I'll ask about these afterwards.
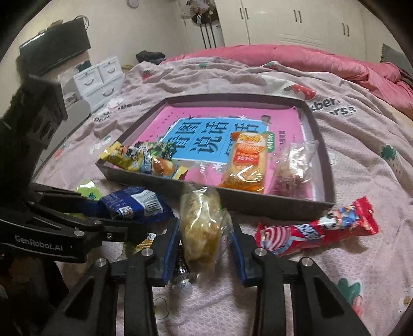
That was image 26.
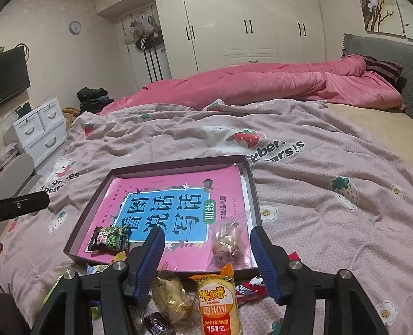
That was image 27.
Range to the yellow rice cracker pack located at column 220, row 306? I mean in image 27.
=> 0.128 metres.
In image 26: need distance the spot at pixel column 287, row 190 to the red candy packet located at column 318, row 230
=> 0.047 metres.
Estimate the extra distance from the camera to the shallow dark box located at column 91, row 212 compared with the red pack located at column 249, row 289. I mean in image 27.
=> 0.142 metres.
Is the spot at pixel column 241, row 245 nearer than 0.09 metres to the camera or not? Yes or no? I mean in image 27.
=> No.
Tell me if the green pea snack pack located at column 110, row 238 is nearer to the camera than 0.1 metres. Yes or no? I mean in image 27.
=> No.
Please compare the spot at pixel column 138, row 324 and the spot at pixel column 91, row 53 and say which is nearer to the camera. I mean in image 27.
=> The spot at pixel column 138, row 324.
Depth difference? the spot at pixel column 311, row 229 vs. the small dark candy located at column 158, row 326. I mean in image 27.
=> 0.082 metres.
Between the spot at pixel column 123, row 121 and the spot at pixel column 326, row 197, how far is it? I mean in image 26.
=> 0.408 metres.
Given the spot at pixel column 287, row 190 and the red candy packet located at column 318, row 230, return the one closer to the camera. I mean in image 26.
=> The red candy packet located at column 318, row 230.
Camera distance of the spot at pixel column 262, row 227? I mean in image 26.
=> 0.128 metres.
